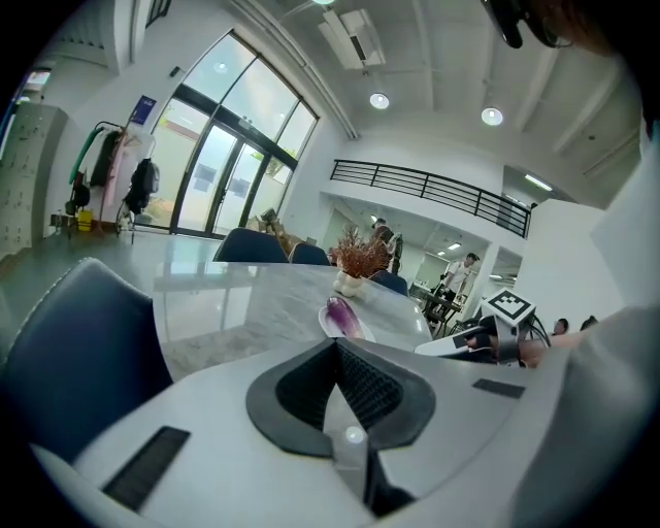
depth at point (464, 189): 10.6 feet.
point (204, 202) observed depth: 8.5 feet.
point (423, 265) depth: 20.9 feet.
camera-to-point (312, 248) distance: 3.7 feet.
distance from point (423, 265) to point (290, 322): 24.1 feet.
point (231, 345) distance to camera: 0.6 feet.
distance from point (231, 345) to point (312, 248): 3.2 feet.
